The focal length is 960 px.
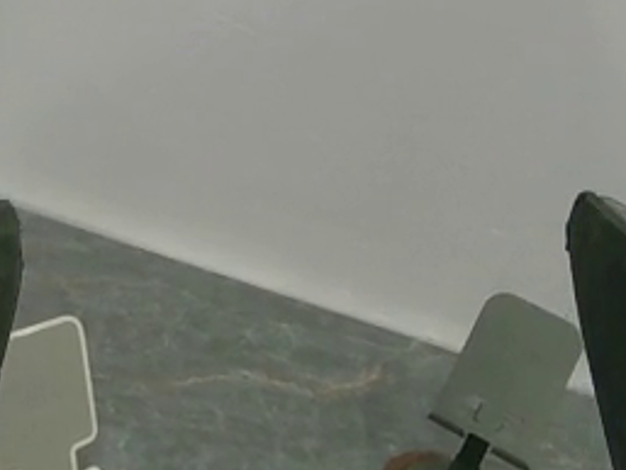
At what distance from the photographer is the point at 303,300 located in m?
0.82

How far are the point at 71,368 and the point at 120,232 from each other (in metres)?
0.35

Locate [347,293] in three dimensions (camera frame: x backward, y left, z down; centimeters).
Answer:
(-85.1, -3.0, 4.9)

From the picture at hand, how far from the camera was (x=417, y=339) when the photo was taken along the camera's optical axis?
826mm

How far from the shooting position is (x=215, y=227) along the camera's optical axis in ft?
2.73

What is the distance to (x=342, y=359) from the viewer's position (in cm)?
76.8

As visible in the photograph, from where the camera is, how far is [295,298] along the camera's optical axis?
821 mm

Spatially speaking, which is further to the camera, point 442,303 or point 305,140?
point 442,303

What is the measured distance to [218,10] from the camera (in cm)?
74.4

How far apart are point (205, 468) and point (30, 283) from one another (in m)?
0.21

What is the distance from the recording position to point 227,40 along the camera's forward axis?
2.477ft

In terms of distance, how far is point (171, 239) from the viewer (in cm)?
83.9

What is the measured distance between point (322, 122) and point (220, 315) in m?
0.17

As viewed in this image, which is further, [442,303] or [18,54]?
[442,303]

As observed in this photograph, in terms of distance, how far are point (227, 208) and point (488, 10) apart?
0.27m

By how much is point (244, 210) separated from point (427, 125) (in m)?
0.17

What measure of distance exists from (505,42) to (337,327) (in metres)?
0.27

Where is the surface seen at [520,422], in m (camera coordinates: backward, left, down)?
(-0.623, -0.130, 0.116)

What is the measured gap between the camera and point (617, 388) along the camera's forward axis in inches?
5.22

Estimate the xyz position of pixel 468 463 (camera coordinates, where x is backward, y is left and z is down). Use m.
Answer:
(-0.651, -0.102, 0.148)
